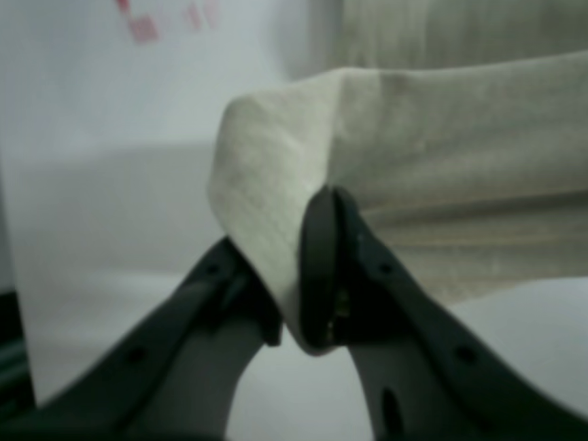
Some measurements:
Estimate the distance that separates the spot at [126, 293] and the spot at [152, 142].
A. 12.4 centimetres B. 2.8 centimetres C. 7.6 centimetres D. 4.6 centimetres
A
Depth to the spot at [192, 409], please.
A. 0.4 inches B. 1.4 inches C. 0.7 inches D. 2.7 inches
D
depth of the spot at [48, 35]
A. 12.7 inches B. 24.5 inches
A
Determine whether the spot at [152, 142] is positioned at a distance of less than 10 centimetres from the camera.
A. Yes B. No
B
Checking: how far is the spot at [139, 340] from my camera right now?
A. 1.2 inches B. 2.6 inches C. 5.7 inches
B
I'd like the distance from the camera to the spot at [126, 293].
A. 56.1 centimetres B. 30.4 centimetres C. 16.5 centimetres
B
